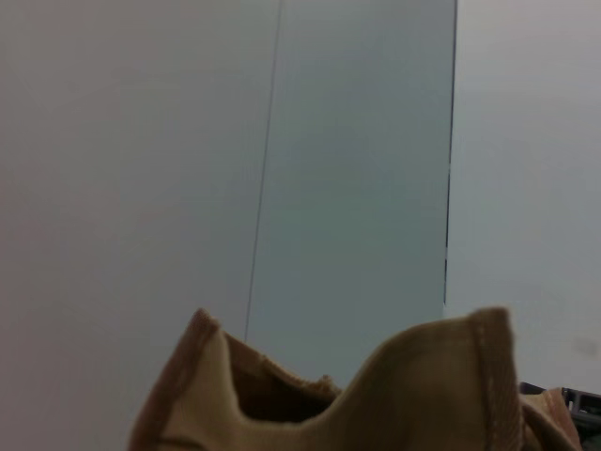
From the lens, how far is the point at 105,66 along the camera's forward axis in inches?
19.64

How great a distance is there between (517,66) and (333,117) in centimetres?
34.6

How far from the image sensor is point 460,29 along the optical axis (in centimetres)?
90.0

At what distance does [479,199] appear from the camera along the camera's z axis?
852mm

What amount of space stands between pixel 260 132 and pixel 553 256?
476 millimetres

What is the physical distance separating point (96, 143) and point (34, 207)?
7.6 cm

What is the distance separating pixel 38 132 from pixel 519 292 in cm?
66.1

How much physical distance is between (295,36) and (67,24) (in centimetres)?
28.6

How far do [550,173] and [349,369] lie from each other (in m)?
0.422

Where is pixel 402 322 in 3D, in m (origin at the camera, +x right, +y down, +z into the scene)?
(0.149, 0.131, 0.791)

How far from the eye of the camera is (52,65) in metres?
0.468

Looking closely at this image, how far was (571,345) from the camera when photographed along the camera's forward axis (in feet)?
2.648

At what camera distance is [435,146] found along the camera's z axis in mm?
859

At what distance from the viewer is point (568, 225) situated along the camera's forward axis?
836 millimetres

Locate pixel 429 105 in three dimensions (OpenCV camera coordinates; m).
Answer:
(0.202, -0.182, 0.856)

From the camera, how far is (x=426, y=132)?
2.787 feet

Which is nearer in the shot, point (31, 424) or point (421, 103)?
point (31, 424)

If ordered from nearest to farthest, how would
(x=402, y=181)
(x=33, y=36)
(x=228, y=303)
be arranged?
(x=33, y=36)
(x=228, y=303)
(x=402, y=181)

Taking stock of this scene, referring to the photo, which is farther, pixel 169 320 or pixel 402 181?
pixel 402 181

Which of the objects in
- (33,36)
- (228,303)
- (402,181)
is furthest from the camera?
(402,181)

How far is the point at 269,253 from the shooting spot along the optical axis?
0.646 m

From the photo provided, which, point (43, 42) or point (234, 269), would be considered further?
point (234, 269)

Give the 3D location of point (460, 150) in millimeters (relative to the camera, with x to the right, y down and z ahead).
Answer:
(251, -117, 867)
